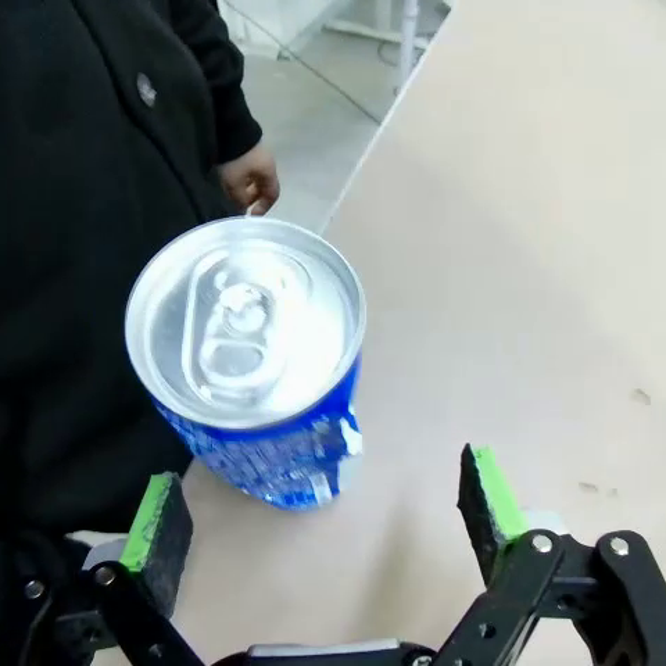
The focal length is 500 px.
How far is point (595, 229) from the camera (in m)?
0.26
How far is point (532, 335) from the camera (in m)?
0.23
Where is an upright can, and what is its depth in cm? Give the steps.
Position in the image: (247, 362)
Opposite edges: (129, 358), (360, 366)
Size in the image = √((360 - 129)² + (366 - 358)²) = 231 px
Actual size ≈ 4.8 cm
Depth = focal length × actual size / size in the image = 500 × 4.8 / 231 = 10.4 cm
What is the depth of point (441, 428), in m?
0.22
